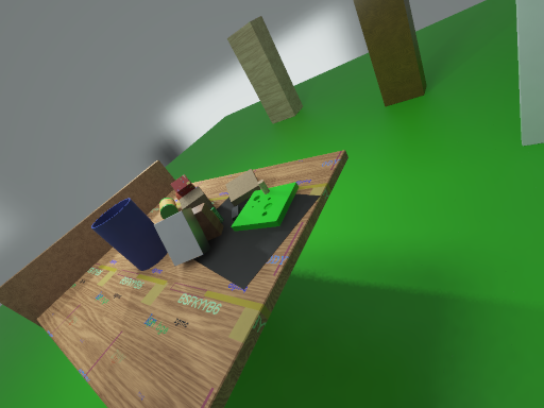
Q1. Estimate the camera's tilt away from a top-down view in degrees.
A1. 62

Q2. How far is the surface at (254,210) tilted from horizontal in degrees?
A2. 0

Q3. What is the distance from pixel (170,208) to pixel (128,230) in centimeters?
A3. 25.5

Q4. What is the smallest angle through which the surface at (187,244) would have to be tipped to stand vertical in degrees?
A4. 24

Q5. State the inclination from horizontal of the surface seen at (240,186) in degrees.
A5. 10

